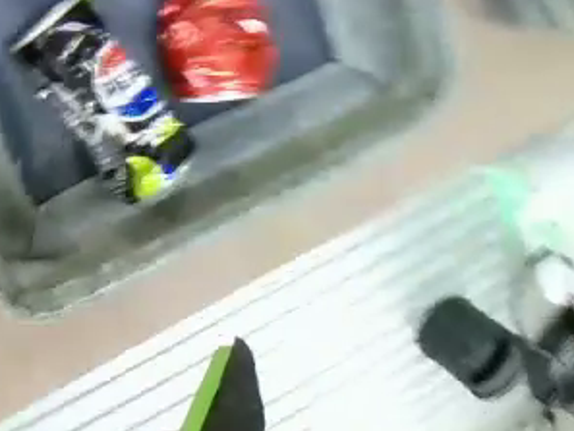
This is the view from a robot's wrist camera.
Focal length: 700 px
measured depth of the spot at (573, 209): 699 mm
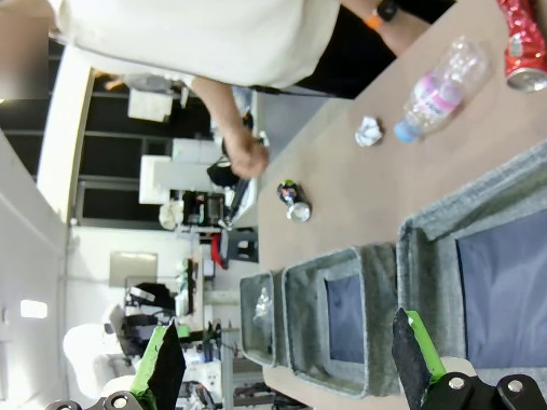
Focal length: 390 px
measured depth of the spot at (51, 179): 4731 mm
